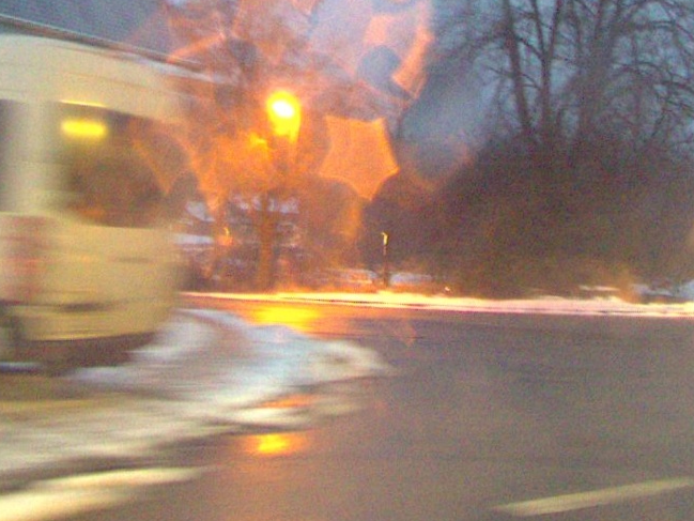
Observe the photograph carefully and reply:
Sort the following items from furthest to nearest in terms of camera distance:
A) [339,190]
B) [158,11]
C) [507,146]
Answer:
[339,190], [507,146], [158,11]

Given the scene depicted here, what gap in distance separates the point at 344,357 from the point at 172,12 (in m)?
7.97

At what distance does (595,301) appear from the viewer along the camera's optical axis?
26.0 metres

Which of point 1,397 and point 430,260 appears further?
point 430,260

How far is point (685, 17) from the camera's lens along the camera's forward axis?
115 feet

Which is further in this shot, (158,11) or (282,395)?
(158,11)

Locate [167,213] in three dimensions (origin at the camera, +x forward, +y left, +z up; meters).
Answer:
(8.42, 1.46, 0.36)

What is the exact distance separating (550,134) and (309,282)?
34.6 ft

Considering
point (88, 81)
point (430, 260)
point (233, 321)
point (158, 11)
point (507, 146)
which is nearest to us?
point (88, 81)

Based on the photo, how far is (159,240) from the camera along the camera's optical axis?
8.35 meters

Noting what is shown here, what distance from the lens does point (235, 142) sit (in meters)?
36.7

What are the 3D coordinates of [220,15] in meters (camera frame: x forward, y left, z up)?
(40.55, 4.96, 9.19)

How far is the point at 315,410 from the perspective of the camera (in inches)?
335

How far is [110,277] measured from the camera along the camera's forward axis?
7.72 m

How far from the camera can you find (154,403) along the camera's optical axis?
797cm

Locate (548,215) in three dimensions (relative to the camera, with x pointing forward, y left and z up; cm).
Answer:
(2986, -548, 121)

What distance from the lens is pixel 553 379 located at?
34.7 ft

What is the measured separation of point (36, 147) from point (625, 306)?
20.2 meters

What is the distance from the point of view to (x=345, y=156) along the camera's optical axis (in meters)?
39.3

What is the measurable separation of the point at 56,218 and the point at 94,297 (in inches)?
27.4

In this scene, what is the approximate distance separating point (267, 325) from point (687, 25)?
24646mm

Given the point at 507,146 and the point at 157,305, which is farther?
the point at 507,146

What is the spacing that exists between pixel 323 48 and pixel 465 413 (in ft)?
109
